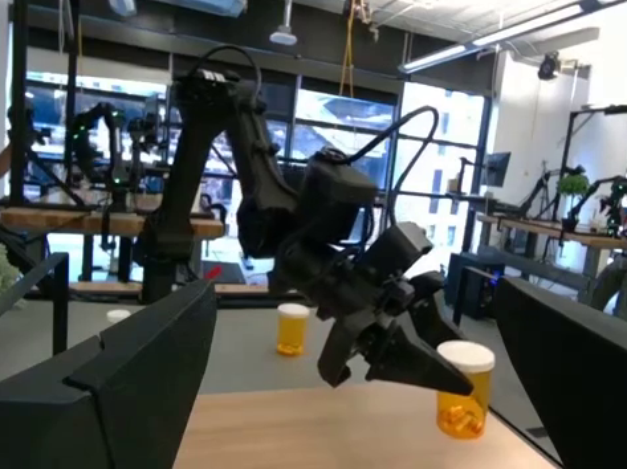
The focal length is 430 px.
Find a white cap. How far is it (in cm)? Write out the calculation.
Position in the image: (467, 355)
Edge pixels: (443, 357), (493, 357)
Apparent span = 493 - 443 = 50 px
Physical span ≈ 4.4 cm
Distance = focal length × physical span / apparent span = 430 × 4.4 / 50 = 37.8 cm
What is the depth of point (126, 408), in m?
0.066
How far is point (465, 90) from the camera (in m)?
4.523
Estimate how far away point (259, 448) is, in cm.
37.0
